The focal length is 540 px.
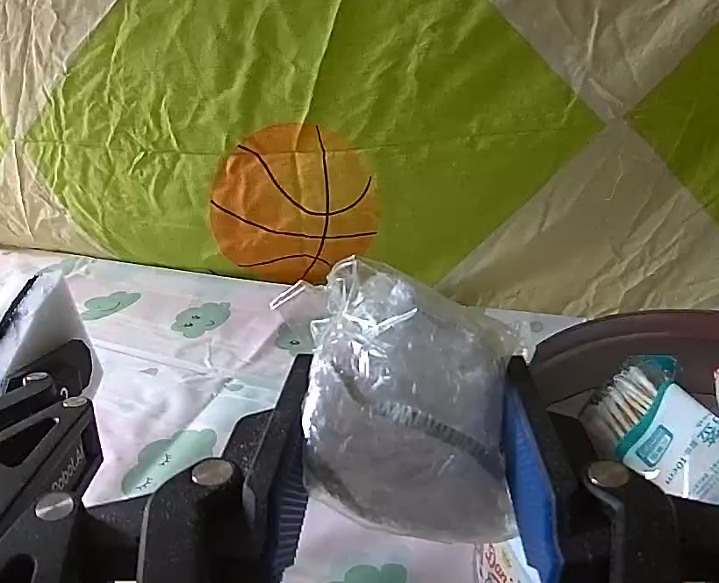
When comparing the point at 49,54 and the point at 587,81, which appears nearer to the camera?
the point at 587,81

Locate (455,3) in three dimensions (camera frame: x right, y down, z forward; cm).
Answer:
(6.6, -20.4, 34.1)

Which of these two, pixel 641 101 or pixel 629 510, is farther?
pixel 641 101

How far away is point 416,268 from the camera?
1.492 feet

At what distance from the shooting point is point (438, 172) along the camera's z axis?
1.318 ft

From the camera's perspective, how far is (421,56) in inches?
14.21

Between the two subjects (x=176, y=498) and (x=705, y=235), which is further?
(x=705, y=235)

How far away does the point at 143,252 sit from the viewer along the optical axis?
50.1cm

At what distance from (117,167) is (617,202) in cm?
44.2

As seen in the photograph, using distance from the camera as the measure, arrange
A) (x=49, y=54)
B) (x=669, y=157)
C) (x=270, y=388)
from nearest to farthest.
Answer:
1. (x=270, y=388)
2. (x=669, y=157)
3. (x=49, y=54)

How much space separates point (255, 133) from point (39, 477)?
1.170 feet

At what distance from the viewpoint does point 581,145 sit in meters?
0.37

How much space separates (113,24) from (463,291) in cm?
39.3

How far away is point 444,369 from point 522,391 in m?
0.02

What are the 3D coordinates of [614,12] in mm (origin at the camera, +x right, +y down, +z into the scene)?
(183, -199, 320)

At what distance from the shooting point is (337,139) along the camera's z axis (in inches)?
15.80

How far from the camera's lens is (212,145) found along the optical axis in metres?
0.42

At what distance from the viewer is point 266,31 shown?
0.38 m

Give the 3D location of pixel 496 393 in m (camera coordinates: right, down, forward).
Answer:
(0.028, 0.022, 0.109)

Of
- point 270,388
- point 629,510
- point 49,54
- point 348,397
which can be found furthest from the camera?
point 49,54

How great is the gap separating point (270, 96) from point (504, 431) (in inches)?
14.04

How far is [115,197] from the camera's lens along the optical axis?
1.549ft

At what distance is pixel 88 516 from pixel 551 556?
0.235ft
